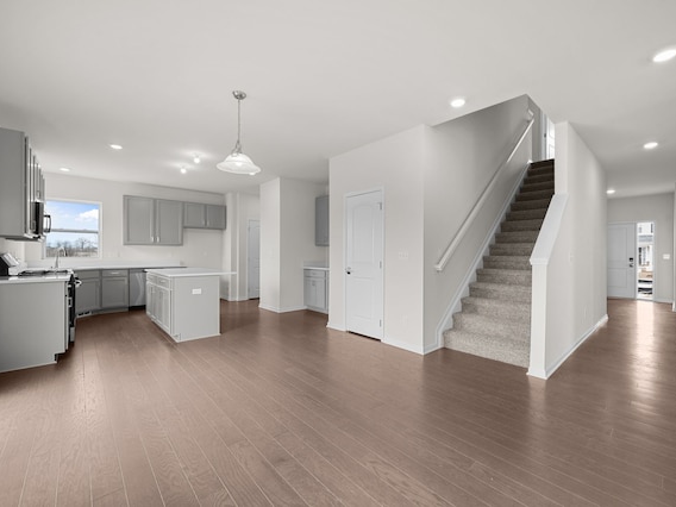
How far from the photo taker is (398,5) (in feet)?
6.82

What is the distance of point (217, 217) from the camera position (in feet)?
27.8

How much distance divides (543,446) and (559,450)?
9 centimetres

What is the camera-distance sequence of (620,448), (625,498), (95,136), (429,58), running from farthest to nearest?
(95,136) > (429,58) > (620,448) > (625,498)

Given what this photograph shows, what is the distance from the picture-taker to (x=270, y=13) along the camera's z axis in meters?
2.18

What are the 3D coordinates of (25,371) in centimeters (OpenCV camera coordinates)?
(-317, 120, 354)

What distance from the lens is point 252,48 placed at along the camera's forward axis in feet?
8.36

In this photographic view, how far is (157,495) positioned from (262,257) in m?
5.83

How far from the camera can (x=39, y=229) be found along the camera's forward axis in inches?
176

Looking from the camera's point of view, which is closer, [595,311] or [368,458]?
[368,458]

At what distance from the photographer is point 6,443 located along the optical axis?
2237 mm

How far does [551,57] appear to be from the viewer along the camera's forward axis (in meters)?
2.53

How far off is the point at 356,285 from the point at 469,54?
3.22 metres

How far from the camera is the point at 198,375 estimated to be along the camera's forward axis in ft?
11.1

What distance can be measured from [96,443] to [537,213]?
5846mm

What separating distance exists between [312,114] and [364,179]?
4.33ft

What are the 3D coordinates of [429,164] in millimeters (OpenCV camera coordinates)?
(1106, -1071, 4013)

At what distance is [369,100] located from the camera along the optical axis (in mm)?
3380

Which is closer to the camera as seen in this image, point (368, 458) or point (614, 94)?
point (368, 458)

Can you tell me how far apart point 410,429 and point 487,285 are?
274 centimetres

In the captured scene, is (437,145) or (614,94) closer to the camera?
(614,94)

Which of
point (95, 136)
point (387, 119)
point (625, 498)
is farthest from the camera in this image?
point (95, 136)

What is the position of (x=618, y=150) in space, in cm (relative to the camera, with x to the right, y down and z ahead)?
(402, -147, 465)
